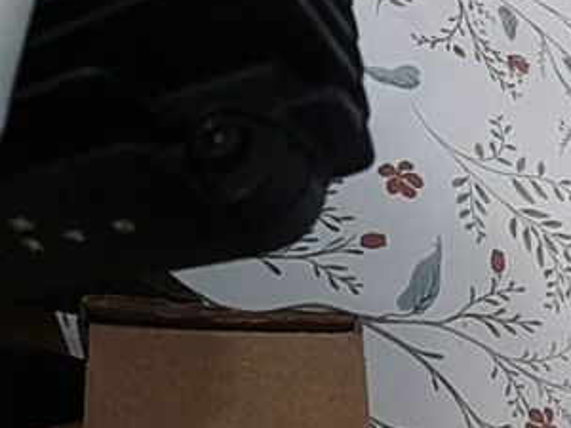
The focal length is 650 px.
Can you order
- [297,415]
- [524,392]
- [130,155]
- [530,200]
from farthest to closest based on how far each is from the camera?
[530,200], [524,392], [297,415], [130,155]

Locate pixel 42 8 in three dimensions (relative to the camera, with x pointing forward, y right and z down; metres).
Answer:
(0.052, -0.021, -0.018)

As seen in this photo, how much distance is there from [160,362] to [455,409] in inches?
5.25

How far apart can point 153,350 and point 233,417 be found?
1.8 centimetres

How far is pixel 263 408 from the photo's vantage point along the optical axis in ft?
0.35

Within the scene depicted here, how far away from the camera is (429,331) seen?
0.22 metres

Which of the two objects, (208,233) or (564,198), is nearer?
(208,233)

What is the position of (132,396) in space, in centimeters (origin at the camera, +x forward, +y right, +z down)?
(10.3, -2.5, 3.1)

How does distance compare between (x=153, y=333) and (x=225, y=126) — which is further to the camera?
(x=153, y=333)

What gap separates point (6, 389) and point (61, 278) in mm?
53

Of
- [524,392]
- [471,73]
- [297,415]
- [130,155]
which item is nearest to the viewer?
[130,155]

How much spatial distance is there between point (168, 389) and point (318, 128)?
0.220 ft

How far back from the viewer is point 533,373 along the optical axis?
217 millimetres

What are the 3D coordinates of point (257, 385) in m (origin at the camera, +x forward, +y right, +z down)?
(0.108, -0.004, 0.029)

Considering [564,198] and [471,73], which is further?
[471,73]

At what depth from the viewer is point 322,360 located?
11.2 centimetres

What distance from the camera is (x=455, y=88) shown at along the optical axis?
26.9cm

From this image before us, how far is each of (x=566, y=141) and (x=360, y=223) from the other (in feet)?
0.36

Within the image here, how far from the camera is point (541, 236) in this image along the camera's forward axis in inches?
9.55

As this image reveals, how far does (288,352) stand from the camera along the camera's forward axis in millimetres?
112

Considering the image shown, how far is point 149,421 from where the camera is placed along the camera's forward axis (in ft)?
0.34

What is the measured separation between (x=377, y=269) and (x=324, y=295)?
22mm

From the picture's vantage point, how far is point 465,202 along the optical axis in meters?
0.24
